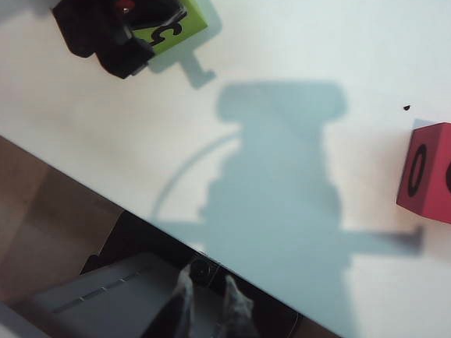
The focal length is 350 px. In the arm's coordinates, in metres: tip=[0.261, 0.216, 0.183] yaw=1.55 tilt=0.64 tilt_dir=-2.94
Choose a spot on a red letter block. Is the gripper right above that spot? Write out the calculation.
Red letter block: pixel (442, 188)
Going straight down, the gripper lands at: (265, 220)
Offset right in the image: about 0.094 m
Offset up in the image: about 0.026 m
Image right, in the arm's axes = (cos(yaw), sin(yaw)) = (cos(1.55), sin(1.55)) = (0.021, 1.000)
Image up, in the arm's axes = (-sin(yaw), cos(yaw)) = (-1.000, 0.021)
Move = offset right * image right + offset up * image up = 0.094 * (0.021, 1.000) + 0.026 * (-1.000, 0.021) = (-0.024, 0.095) m
Target = tip + move = (0.261, 0.216) + (-0.024, 0.095) = (0.237, 0.311) m
Distance to move = sqrt((-0.024)^2 + 0.095^2) = 0.098 m
Lined up (within 0.02 m)? 0.098 >= 0.02, so no
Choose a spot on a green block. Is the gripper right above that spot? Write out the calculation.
Green block: pixel (171, 34)
Going straight down, the gripper lands at: (265, 220)
Offset right in the image: about -0.065 m
Offset up in the image: about 0.127 m
Image right, in the arm's axes = (cos(yaw), sin(yaw)) = (cos(1.55), sin(1.55)) = (0.021, 1.000)
Image up, in the arm's axes = (-sin(yaw), cos(yaw)) = (-1.000, 0.021)
Move = offset right * image right + offset up * image up = -0.065 * (0.021, 1.000) + 0.127 * (-1.000, 0.021) = (-0.128, -0.062) m
Target = tip + move = (0.261, 0.216) + (-0.128, -0.062) = (0.133, 0.154) m
Distance to move = sqrt((-0.128)^2 + (-0.062)^2) = 0.142 m
Lined up (within 0.02 m)? 0.142 >= 0.02, so no
